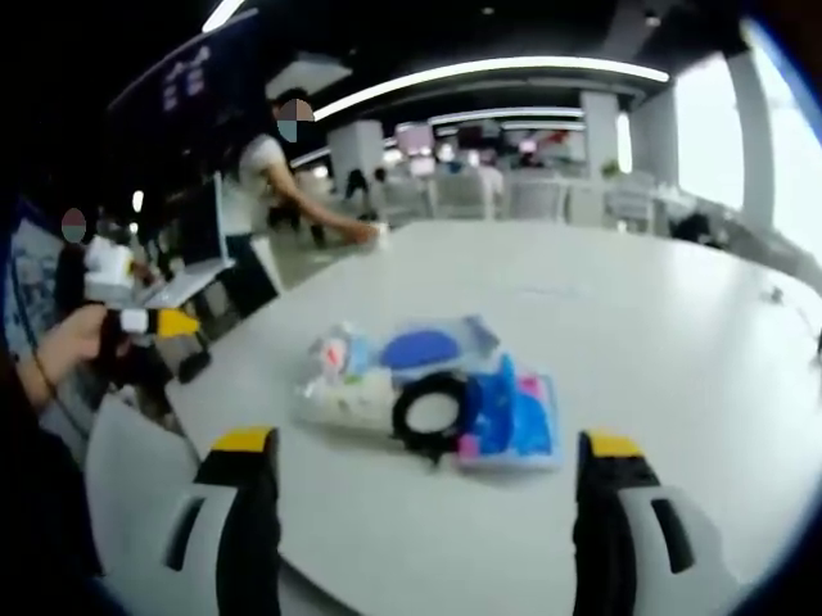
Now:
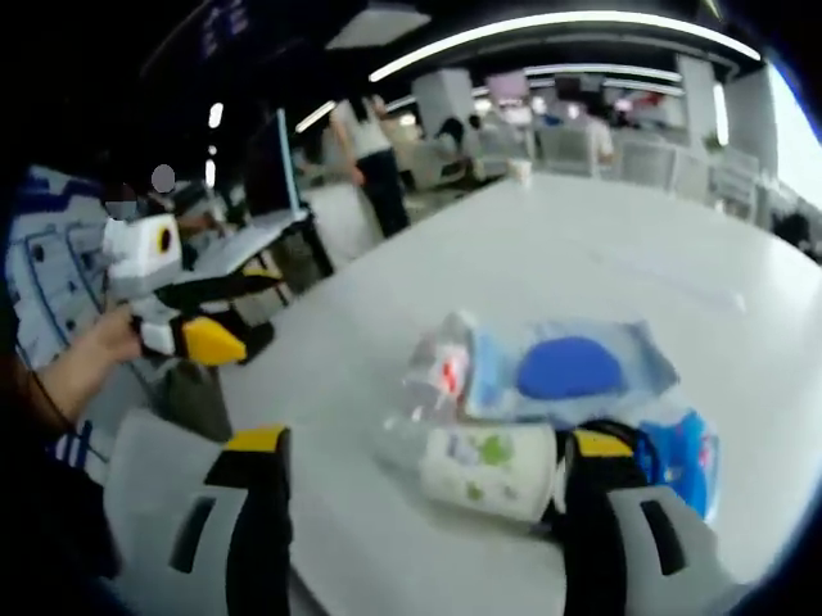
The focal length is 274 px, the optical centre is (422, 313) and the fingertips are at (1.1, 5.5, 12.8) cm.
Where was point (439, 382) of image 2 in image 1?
[325, 361]
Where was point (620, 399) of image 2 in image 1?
[456, 362]
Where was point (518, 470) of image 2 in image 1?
[366, 387]
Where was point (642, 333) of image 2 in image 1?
[476, 321]
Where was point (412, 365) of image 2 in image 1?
[308, 356]
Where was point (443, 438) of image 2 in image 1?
[324, 380]
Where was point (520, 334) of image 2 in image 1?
[385, 334]
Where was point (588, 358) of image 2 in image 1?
[432, 341]
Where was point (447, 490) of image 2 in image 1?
[327, 409]
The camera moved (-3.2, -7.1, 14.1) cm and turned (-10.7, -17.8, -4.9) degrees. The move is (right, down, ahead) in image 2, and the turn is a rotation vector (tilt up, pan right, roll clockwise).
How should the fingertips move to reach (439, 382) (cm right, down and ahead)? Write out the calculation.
Same point in image 1: (325, 361)
Lens distortion: small
Corrected for the turn = (325, 361) rotated by (10.7, 17.8, 4.9) degrees = (413, 303)
Parallax in y = 303 - 382 = -79 px
Pixels from centre = 303 - 313 = -10 px
Depth = (focal length * move down - pixels from centre * move ahead) / parallax = (274 * (-7.1) - (-10) * 14.1) / (-79) = (-1945.4 - (-141)) / (-79) = -1804.4 / (-79) = 22.8 cm
Right of the camera ~ 1.5 cm
Down from the camera ~ 5.9 cm
Offset = (right, down, depth) - fingertips = (1.5, 5.9, 22.8) - (1.1, 5.5, 12.8) = (0.4, 0.4, 10.0) cm
Between the fingers? no
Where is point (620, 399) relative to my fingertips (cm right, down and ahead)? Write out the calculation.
Same point in image 1: (456, 362)
Lens distortion: too large to triangulate
Depth ~ 19.3 cm
Right of the camera ~ 18.2 cm
Down from the camera ~ 7.9 cm
Offset = (right, down, depth) - fingertips = (18.2, 7.9, 19.3) - (1.1, 5.5, 12.8) = (17.1, 2.4, 6.5) cm
Between the fingers? no
